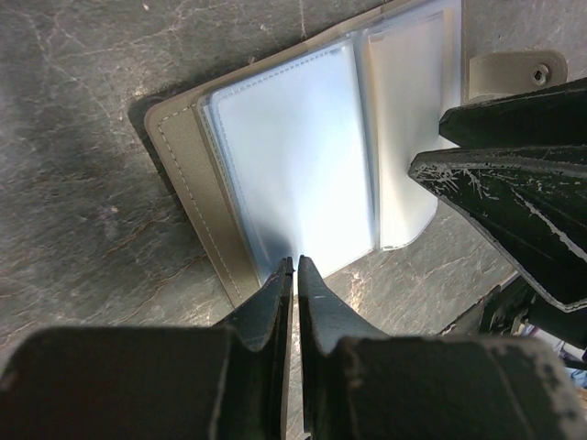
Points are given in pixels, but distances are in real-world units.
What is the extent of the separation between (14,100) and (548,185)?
0.515ft

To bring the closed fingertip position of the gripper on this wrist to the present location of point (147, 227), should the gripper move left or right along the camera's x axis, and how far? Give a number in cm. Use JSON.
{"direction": "left", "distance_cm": 4.6}

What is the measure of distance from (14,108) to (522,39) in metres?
0.255

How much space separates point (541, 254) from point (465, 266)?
148mm

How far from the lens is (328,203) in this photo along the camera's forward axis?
0.153m

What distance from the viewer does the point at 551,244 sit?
0.442ft

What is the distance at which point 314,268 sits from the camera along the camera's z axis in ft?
0.431

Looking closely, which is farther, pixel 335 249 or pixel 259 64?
pixel 335 249

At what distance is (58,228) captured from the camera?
3.90 inches

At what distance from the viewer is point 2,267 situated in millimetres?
94

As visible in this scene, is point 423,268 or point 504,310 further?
point 504,310

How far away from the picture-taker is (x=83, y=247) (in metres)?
0.105

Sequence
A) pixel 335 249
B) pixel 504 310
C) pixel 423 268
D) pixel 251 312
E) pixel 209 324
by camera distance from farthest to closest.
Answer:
pixel 504 310, pixel 423 268, pixel 335 249, pixel 209 324, pixel 251 312

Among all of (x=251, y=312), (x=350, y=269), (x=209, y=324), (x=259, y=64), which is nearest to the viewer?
(x=251, y=312)

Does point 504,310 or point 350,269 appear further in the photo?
point 504,310

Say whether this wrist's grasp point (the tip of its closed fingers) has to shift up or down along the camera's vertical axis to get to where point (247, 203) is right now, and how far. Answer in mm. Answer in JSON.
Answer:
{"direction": "up", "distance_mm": 26}

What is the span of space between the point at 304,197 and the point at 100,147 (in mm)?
73

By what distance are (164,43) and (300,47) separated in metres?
0.047

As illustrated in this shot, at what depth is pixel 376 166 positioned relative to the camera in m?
0.160

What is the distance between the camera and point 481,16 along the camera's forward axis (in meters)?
0.183

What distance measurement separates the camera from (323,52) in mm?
127

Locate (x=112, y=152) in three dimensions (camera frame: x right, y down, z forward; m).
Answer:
(-0.053, -0.019, 0.101)

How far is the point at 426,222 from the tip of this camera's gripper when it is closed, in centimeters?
9.6

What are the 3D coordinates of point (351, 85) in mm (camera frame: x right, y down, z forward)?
(20, -52, 138)

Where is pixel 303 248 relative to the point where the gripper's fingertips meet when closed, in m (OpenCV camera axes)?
(0.004, -0.008, 0.005)

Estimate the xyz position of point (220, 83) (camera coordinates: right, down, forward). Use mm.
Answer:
(-25, -43, 112)

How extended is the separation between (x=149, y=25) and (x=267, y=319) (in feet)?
0.273
